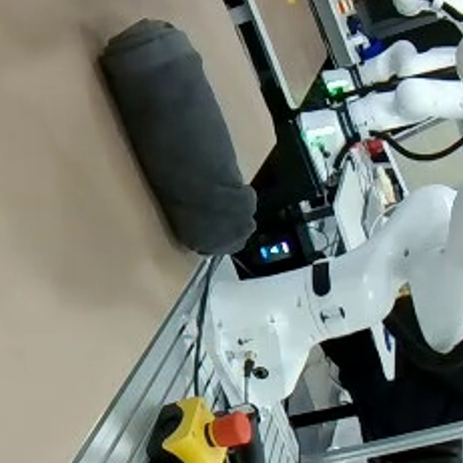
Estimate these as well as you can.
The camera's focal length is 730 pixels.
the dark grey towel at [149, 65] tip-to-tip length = 8 inches
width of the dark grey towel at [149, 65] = 3 inches
